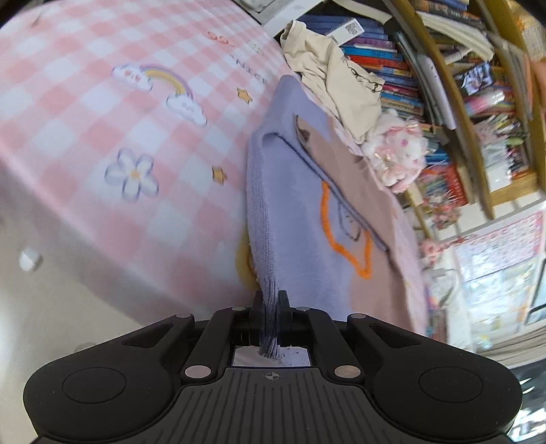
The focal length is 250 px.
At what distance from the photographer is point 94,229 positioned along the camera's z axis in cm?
11.9

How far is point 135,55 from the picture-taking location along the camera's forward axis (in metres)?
0.178

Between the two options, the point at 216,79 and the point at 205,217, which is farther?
the point at 216,79

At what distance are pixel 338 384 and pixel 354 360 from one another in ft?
0.035

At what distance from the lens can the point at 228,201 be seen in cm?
20.5

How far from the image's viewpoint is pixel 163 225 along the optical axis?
15.5cm

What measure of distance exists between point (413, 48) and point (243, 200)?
649 millimetres

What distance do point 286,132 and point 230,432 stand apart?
0.286 meters

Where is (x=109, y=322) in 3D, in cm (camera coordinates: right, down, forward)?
(-8.7, 5.2, 10.7)

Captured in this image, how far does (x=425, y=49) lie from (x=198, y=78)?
0.610 meters

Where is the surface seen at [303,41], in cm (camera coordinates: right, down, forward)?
(6.6, -39.4, 45.3)

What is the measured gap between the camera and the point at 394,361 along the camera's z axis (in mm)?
58

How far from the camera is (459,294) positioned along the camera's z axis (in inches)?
56.40

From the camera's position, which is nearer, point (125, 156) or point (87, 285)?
point (87, 285)

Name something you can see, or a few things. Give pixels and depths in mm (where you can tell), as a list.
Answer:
- sweater (307, 218)
- pink checked tablecloth (101, 136): 137 mm
- crumpled cream garment (337, 78): 513 mm
- bookshelf (447, 83): 480 mm

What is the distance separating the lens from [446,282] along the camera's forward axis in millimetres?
712

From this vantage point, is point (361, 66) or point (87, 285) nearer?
point (87, 285)

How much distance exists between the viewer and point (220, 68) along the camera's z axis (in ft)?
0.892
